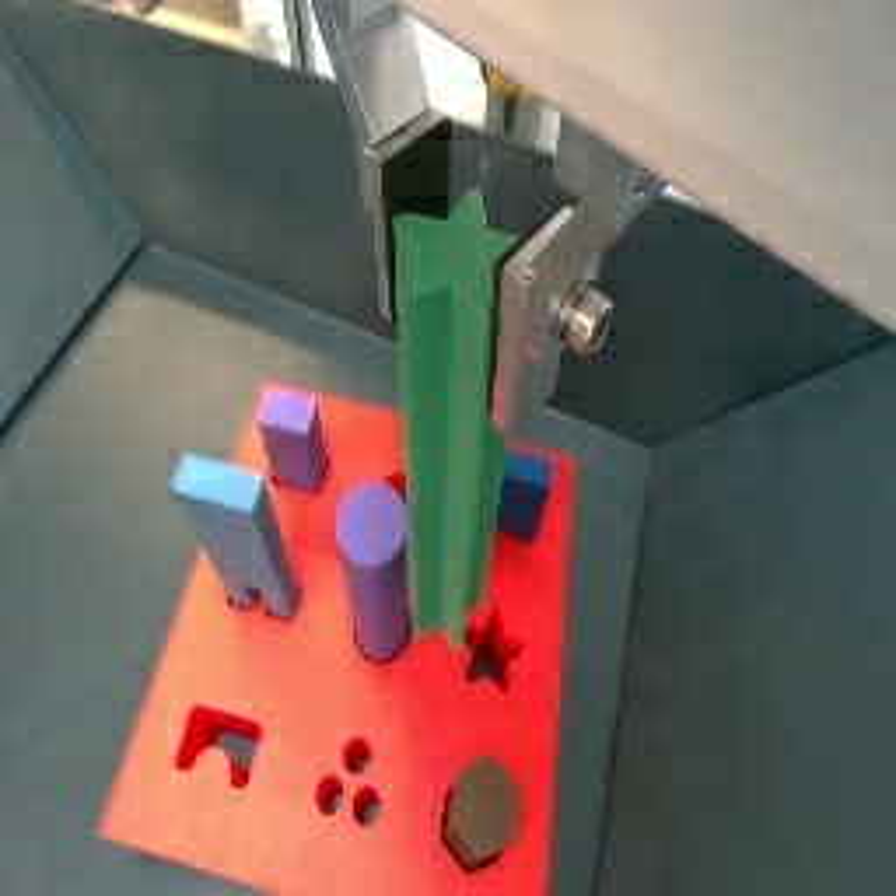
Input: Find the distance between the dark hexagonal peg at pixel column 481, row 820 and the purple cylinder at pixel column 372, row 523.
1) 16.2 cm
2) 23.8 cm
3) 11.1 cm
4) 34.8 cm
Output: 3) 11.1 cm
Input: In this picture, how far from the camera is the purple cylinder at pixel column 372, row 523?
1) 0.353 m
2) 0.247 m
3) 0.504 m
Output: 2) 0.247 m
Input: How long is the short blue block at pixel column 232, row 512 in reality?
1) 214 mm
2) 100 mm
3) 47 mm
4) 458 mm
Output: 2) 100 mm
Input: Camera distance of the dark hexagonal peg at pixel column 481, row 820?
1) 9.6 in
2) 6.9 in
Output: 1) 9.6 in
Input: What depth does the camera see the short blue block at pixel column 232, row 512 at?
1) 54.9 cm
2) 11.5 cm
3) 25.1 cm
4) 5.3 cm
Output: 3) 25.1 cm
